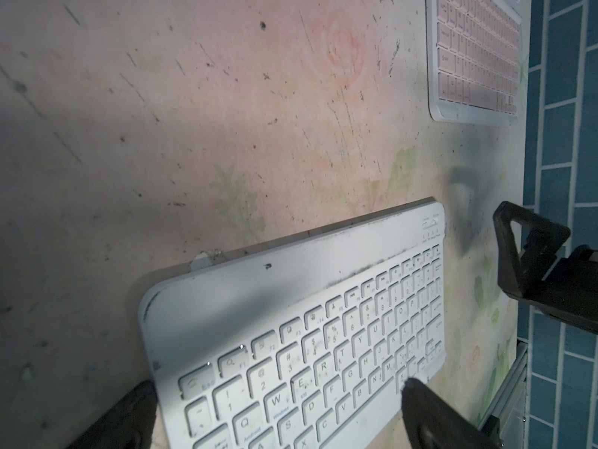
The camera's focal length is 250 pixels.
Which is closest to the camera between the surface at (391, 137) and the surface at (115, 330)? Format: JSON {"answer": "surface at (115, 330)"}
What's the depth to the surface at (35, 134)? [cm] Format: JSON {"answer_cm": 6.8}
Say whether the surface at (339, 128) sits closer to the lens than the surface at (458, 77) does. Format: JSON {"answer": true}
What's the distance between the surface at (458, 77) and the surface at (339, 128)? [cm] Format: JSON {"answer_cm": 17.3}
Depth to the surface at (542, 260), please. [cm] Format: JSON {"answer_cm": 22.0}
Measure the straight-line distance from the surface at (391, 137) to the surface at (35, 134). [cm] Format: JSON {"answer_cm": 18.7}
